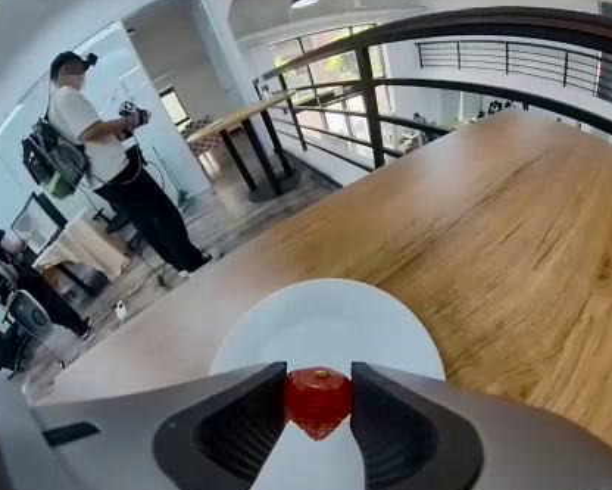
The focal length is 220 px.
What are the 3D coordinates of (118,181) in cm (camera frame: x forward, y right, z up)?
(93.9, -93.5, 33.3)

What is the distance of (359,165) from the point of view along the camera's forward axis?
1.531 meters

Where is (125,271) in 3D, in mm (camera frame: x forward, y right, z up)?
(2098, -1980, -248)

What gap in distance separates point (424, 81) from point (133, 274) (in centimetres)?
270.2

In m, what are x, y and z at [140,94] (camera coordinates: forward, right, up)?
(1.778, -1.654, 1.526)

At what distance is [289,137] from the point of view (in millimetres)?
2533

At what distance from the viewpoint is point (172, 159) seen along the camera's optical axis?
2.417 m

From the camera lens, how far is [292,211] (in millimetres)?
1636

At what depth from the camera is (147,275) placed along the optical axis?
1830mm

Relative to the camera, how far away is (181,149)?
2405mm

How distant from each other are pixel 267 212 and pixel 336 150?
0.782 meters

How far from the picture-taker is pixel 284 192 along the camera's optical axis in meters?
1.877

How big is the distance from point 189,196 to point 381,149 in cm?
249.8

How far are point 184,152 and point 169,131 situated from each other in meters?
0.295

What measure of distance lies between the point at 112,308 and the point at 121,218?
0.925 metres

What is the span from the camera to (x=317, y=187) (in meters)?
1.756

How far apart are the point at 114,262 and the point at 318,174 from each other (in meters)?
2.412

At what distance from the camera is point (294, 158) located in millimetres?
2299
